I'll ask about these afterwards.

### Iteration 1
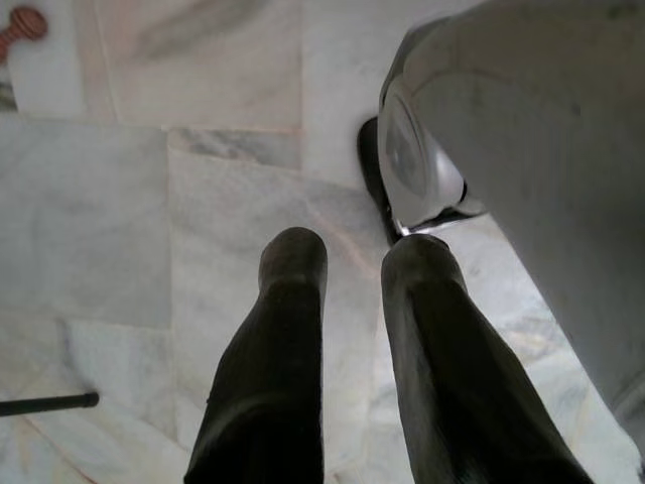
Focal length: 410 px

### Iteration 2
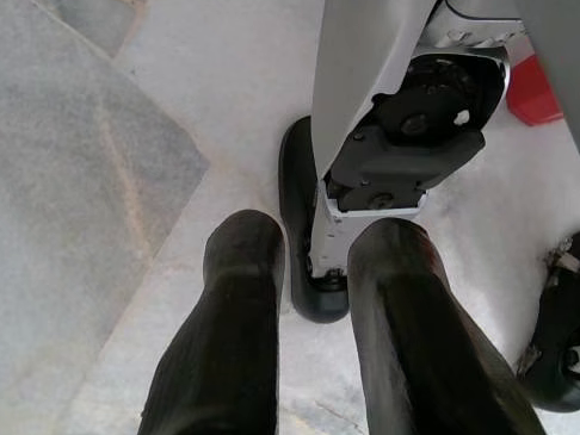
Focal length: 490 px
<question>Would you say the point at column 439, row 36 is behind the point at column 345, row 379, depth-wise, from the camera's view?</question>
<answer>No</answer>
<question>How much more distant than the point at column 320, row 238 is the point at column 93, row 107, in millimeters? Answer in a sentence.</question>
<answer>The point at column 93, row 107 is more remote from the camera than the point at column 320, row 238 by 92 millimetres.</answer>
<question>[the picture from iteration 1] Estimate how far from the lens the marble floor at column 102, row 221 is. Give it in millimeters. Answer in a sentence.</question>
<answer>Along the camera's viewing axis, the marble floor at column 102, row 221 is 642 millimetres out.</answer>
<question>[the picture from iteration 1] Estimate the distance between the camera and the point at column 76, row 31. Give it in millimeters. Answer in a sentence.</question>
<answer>From the lens, the point at column 76, row 31 is about 568 millimetres away.</answer>
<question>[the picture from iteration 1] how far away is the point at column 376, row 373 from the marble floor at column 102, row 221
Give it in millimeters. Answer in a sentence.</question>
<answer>A string stretched from the marble floor at column 102, row 221 to the point at column 376, row 373 would measure 498 millimetres.</answer>
